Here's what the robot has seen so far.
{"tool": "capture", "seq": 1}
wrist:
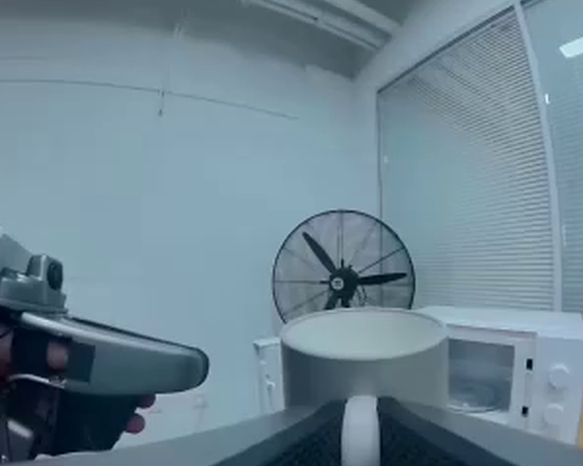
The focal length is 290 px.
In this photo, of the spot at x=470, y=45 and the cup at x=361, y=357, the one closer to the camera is the cup at x=361, y=357.
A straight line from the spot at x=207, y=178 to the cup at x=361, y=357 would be 1.748 m long.
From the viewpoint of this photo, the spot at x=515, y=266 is 0.971 m away.
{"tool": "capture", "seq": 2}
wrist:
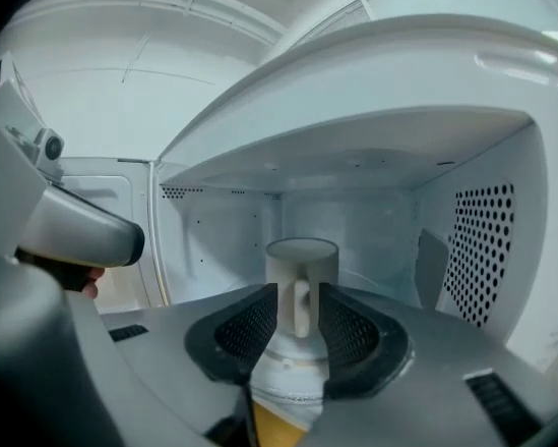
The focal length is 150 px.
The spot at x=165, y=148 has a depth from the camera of 0.137 m.
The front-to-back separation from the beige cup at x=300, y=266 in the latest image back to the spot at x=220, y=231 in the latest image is 0.132 m.
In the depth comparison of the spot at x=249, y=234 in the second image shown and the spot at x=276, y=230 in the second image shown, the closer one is the spot at x=249, y=234 in the second image shown.
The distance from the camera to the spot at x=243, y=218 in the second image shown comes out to 0.308 m.
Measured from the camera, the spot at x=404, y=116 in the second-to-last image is 1.660 m away.
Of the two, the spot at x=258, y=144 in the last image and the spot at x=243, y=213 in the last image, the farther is the spot at x=243, y=213 in the last image.
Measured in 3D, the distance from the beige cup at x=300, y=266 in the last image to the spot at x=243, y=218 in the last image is 0.202 m.
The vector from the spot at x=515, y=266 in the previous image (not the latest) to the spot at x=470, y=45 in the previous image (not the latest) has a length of 1.160 m.
